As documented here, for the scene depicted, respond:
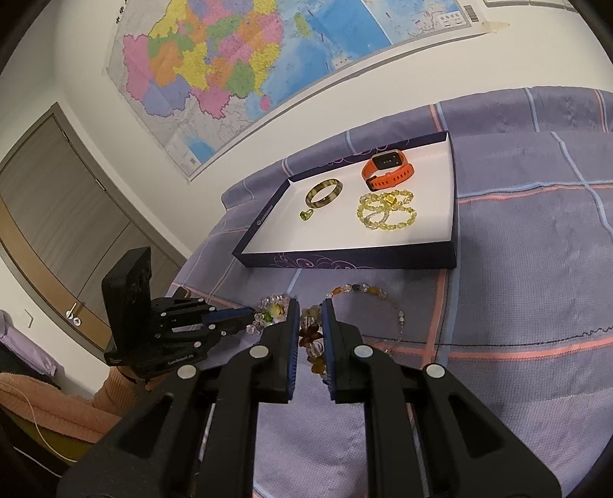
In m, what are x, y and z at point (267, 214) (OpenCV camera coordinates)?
(-0.071, -0.056, 0.397)

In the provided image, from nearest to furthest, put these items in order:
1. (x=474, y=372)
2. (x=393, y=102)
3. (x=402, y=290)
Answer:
(x=474, y=372), (x=402, y=290), (x=393, y=102)

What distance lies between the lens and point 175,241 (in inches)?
55.65

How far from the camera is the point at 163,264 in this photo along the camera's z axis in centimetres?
134.7

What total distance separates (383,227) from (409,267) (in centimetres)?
6.6

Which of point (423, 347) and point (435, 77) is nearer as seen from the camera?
point (423, 347)

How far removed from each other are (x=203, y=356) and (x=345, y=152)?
39.5 centimetres

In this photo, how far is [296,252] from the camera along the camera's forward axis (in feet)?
0.809

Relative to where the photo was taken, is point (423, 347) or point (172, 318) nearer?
point (423, 347)

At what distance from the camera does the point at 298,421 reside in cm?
14.4

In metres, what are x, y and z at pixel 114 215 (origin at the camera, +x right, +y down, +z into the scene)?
(-1.230, -0.195, 1.102)

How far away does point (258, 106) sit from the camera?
0.431 m

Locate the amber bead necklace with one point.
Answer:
(367, 293)

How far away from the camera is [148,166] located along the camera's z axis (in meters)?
0.842

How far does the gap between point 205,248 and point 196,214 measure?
22.21 inches

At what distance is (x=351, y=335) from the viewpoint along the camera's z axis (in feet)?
0.284

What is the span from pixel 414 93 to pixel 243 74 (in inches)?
12.99

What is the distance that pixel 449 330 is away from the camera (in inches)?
5.18
